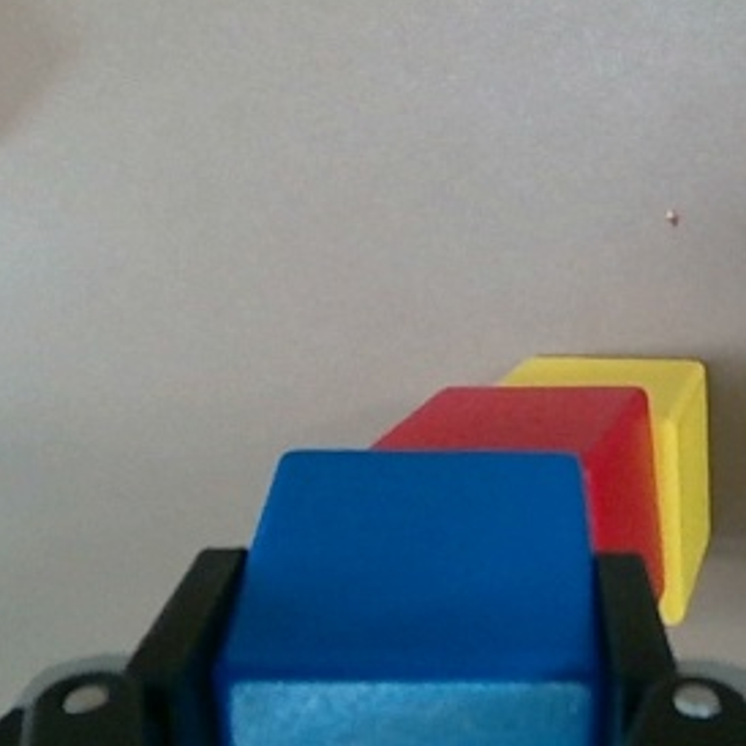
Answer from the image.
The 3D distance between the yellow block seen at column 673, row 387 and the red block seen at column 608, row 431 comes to 6.1 centimetres.
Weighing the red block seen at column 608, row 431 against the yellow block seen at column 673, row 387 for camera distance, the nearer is the red block.
